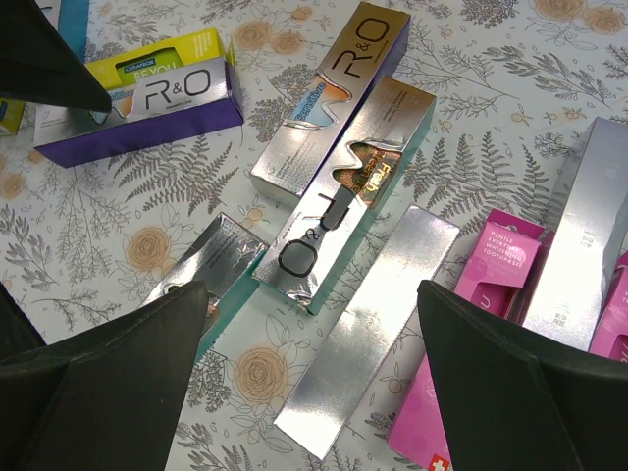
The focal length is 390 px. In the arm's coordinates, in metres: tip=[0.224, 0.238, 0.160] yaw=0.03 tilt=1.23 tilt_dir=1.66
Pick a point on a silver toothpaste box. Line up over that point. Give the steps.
Silver toothpaste box: at (328, 392)
Spot straight below the gripper: (339, 325)
Gap right in the picture ~ -0.007 m
Gap up in the picture ~ -0.040 m
Picture right, in the arm's axes = (cos(yaw), sin(yaw)) = (cos(0.03), sin(0.03)) = (1.000, 0.030)
Picture up, in the arm's axes = (-sin(yaw), cos(yaw)) = (-0.030, 1.000)
Move = gap right * picture right + gap up * picture up = -0.007 * (1.000, 0.030) + (-0.040) * (-0.030, 1.000) = (-0.006, -0.040) m
Target = tip + move = (0.224, 0.238) + (-0.006, -0.040) = (0.218, 0.198) m
Distance to move = sqrt((-0.006)**2 + (-0.040)**2) = 0.040 m
Already lined up (within 0.02 m)? 0.040 >= 0.02, so no
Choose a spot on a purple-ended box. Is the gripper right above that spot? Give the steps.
Purple-ended box: at (190, 100)
Spot straight below the gripper: (339, 325)
Gap right in the picture ~ -0.122 m
Gap up in the picture ~ 0.190 m
Picture right, in the arm's axes = (cos(yaw), sin(yaw)) = (cos(0.03), sin(0.03)) = (1.000, 0.030)
Picture up, in the arm's axes = (-sin(yaw), cos(yaw)) = (-0.030, 1.000)
Move = gap right * picture right + gap up * picture up = -0.122 * (1.000, 0.030) + 0.190 * (-0.030, 1.000) = (-0.128, 0.186) m
Target = tip + move = (0.224, 0.238) + (-0.128, 0.186) = (0.096, 0.424) m
Distance to move = sqrt((-0.128)**2 + 0.186**2) = 0.226 m
Lined up (within 0.02 m)? 0.226 >= 0.02, so no
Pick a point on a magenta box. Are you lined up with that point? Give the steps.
Magenta box: at (497, 267)
Spot straight below the gripper: (339, 325)
Gap right in the picture ~ 0.103 m
Gap up in the picture ~ 0.037 m
Picture right, in the arm's axes = (cos(yaw), sin(yaw)) = (cos(0.03), sin(0.03)) = (1.000, 0.030)
Picture up, in the arm's axes = (-sin(yaw), cos(yaw)) = (-0.030, 1.000)
Move = gap right * picture right + gap up * picture up = 0.103 * (1.000, 0.030) + 0.037 * (-0.030, 1.000) = (0.102, 0.040) m
Target = tip + move = (0.224, 0.238) + (0.102, 0.040) = (0.326, 0.278) m
Distance to move = sqrt(0.102**2 + 0.040**2) = 0.110 m
Lined up (within 0.02 m)? 0.110 >= 0.02, so no
